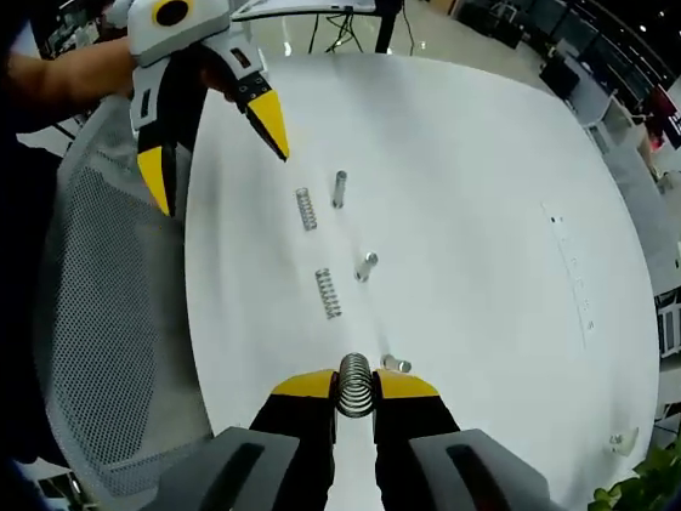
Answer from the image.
The spot at pixel (324, 203) is at a depth of 310 millimeters.
The spot at pixel (180, 171) is at a depth of 315 millimeters.
The spot at pixel (233, 413) is at a depth of 216 millimeters.
